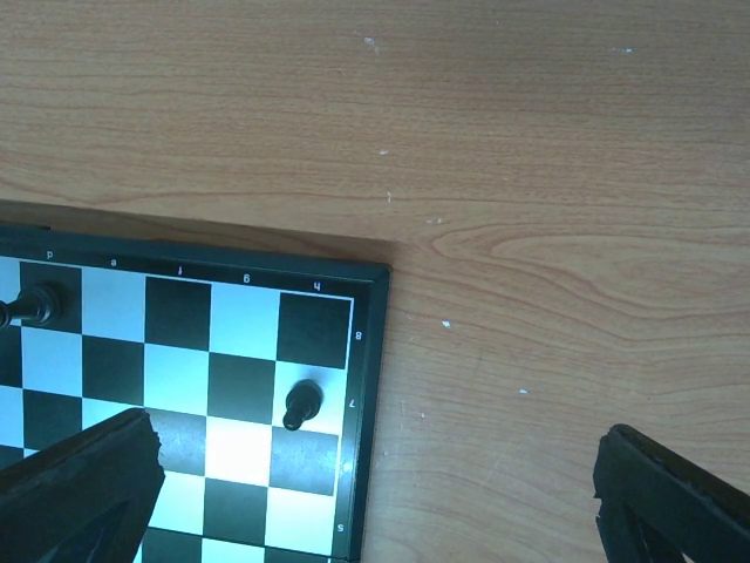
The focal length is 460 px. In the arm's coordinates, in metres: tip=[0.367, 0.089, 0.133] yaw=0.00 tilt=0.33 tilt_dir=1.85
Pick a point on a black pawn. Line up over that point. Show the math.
Black pawn: at (306, 398)
Where the gripper would land: (407, 319)
Error right in the image ~ -0.043 m
Error up in the image ~ -0.032 m
Image right, in the arm's axes = (cos(yaw), sin(yaw)) = (cos(0.00), sin(0.00)) = (1.000, 0.000)
Image up, in the arm's axes = (-sin(yaw), cos(yaw)) = (0.000, 1.000)
Move = error right * image right + error up * image up = -0.043 * (1.000, 0.000) + (-0.032) * (0.000, 1.000) = (-0.043, -0.032) m
Target = tip + move = (0.367, 0.089) + (-0.043, -0.032) = (0.324, 0.057) m
Distance to move = sqrt((-0.043)**2 + (-0.032)**2) = 0.054 m
Already lined up (within 0.02 m)? 0.054 >= 0.02, so no
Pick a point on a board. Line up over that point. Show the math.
Board: at (196, 334)
Where the gripper would land: (407, 319)
Error right in the image ~ -0.095 m
Error up in the image ~ -0.006 m
Image right, in the arm's axes = (cos(yaw), sin(yaw)) = (cos(0.00), sin(0.00)) = (1.000, 0.000)
Image up, in the arm's axes = (-sin(yaw), cos(yaw)) = (0.000, 1.000)
Move = error right * image right + error up * image up = -0.095 * (1.000, 0.000) + (-0.006) * (0.000, 1.000) = (-0.095, -0.006) m
Target = tip + move = (0.367, 0.089) + (-0.095, -0.006) = (0.272, 0.083) m
Distance to move = sqrt((-0.095)**2 + (-0.006)**2) = 0.095 m
Already lined up (within 0.02 m)? 0.095 >= 0.02, so no
